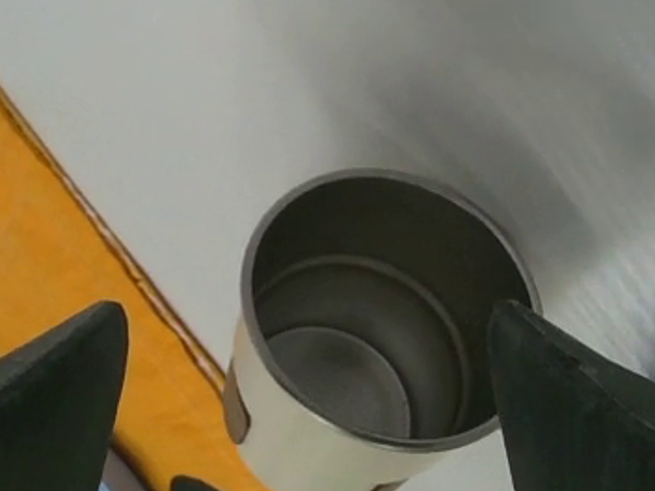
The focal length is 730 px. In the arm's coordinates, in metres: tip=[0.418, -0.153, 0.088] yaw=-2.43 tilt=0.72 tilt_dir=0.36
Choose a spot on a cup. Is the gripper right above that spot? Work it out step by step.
Cup: at (376, 272)
Where the gripper would land: (480, 165)
Offset right in the image ≈ -0.023 m
Offset up in the image ≈ -0.044 m
Image right, in the arm's axes = (cos(yaw), sin(yaw)) = (cos(-2.43), sin(-2.43)) = (-0.757, -0.653)
Image up, in the arm's axes = (-sin(yaw), cos(yaw)) = (0.653, -0.757)
Move = offset right * image right + offset up * image up = -0.023 * (-0.757, -0.653) + (-0.044) * (0.653, -0.757) = (-0.011, 0.048) m
Target = tip + move = (0.418, -0.153) + (-0.011, 0.048) = (0.407, -0.105) m
Distance to move = sqrt((-0.011)^2 + 0.048^2) = 0.049 m
Lined up (within 0.02 m)? 0.049 >= 0.02, so no
